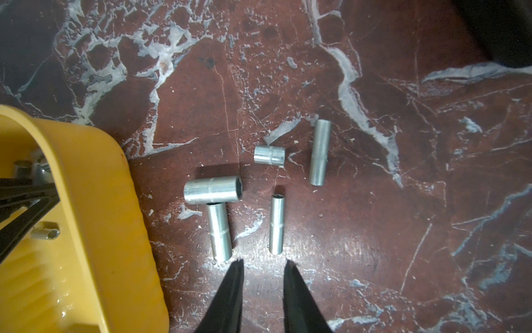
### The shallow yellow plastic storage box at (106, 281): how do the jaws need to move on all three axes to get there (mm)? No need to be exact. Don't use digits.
left one hundred seven millimetres, down thirty-seven millimetres and forward seventeen millimetres

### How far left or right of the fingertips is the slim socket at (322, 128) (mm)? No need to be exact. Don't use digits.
right forty-four millimetres

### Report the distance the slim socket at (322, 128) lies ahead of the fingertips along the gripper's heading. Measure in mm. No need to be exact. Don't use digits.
seventy-four millimetres

